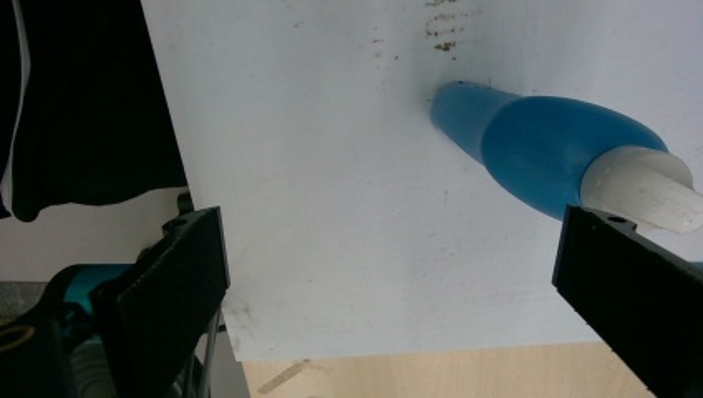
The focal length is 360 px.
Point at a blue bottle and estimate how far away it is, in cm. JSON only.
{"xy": [536, 136], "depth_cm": 15.3}
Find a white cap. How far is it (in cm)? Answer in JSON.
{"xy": [637, 179], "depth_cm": 12.7}
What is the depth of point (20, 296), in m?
1.222
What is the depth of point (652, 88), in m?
0.298
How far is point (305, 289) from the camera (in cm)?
37.3
